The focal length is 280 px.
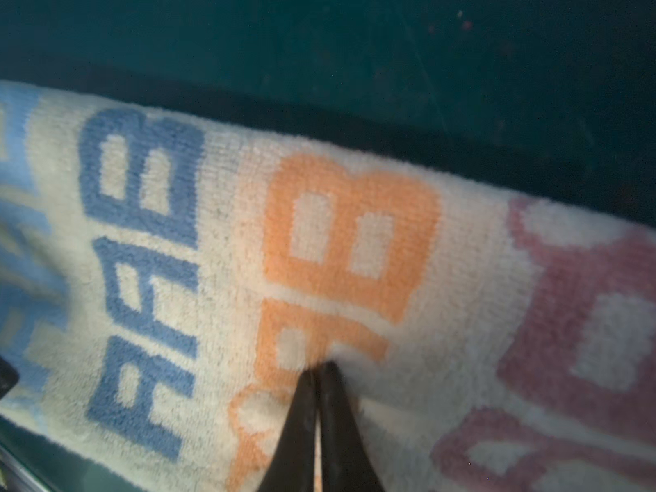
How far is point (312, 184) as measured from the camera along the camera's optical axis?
0.069 meters

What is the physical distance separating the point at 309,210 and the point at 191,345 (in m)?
0.062

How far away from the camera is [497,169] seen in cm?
7.3

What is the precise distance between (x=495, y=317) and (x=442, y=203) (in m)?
0.029

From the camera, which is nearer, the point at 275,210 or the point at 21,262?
the point at 275,210

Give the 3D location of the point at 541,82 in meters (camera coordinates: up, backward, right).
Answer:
(0.037, -0.067, 0.050)

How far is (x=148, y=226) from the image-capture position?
0.081 meters

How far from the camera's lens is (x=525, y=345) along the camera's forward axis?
70mm

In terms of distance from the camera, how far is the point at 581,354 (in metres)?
0.068

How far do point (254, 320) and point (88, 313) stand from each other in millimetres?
68

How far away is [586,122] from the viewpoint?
0.067 m

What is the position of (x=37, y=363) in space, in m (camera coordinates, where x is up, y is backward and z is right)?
(-0.045, -0.108, -0.119)

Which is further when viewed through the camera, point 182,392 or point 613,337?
point 182,392

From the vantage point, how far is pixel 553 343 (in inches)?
2.70

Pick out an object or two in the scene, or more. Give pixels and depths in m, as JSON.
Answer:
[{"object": "towel", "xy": [342, 213], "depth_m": 0.069}]

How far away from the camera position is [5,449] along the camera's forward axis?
191 mm

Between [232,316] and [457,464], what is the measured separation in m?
0.076

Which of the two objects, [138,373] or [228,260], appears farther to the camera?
[138,373]
